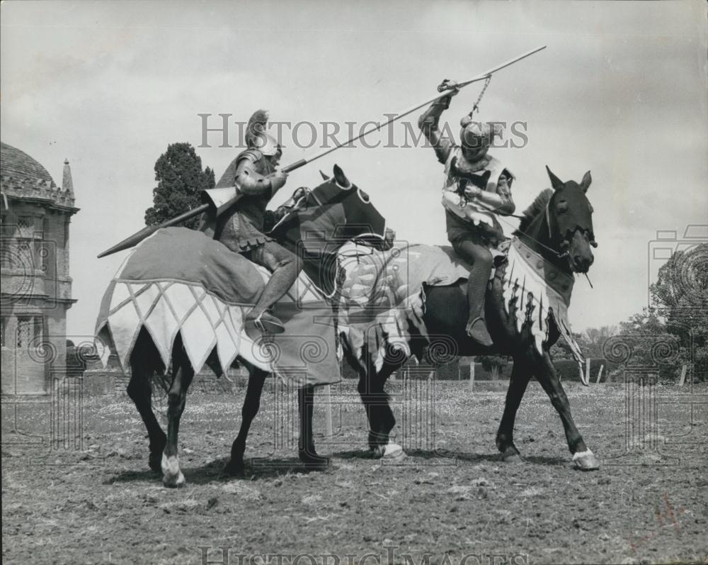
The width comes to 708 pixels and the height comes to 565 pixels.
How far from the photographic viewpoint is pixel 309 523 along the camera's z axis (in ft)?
21.8

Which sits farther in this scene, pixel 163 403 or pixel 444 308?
pixel 163 403

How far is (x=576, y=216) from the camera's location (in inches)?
303

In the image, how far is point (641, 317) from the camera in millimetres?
9984

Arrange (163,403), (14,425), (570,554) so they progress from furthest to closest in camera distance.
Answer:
1. (163,403)
2. (14,425)
3. (570,554)

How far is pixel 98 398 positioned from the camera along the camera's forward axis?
1166cm

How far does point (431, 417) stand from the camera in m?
10.2

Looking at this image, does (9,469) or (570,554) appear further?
(9,469)

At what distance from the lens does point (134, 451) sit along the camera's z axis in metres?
8.95

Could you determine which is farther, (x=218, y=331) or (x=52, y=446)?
(x=52, y=446)

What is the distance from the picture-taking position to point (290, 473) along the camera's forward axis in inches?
313

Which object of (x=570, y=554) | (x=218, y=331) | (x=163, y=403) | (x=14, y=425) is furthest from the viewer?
(x=163, y=403)

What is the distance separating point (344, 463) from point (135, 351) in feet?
7.47

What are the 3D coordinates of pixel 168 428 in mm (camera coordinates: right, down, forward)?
(-1461, 1151, 7055)

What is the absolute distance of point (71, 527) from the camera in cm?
662

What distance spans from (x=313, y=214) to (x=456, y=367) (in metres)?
13.4

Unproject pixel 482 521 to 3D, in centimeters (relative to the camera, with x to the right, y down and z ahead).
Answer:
(95, 176, 660)

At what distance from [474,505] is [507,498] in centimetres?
30

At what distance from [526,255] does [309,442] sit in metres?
2.61

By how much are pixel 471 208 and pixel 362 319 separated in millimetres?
1465

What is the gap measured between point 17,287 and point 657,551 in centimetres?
585

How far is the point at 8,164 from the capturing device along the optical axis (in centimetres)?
800

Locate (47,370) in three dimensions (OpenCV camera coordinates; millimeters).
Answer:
(-3145, 902, 9180)
